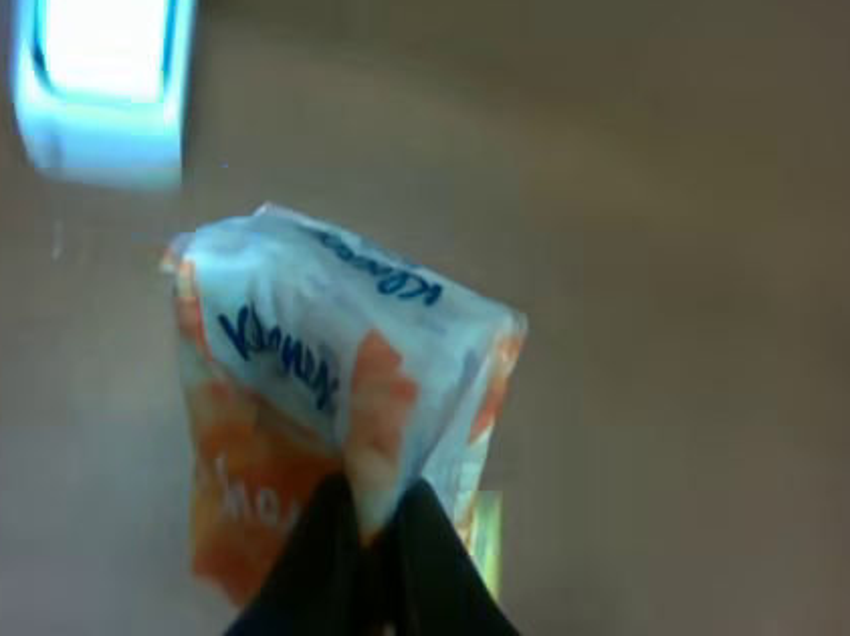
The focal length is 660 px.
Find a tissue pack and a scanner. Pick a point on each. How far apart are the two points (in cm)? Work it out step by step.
Tissue pack: pixel (332, 394), depth ≈ 9.3 cm
Scanner: pixel (103, 39), depth ≈ 35.5 cm
Gap in the image plane ≈ 20.4 cm
Depth gap = 35.5 - 9.3 = 26.2 cm
Distance = sqrt(gap in the image plane^2 + depth gap^2) = sqrt(20.4^2 + 26.2^2) = 33.2 cm
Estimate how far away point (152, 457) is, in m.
0.373
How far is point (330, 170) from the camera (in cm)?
44.2
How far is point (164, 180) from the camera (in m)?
0.416
